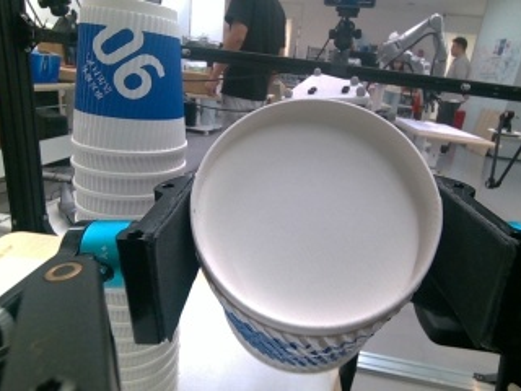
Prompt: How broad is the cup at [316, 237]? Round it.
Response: 7 cm

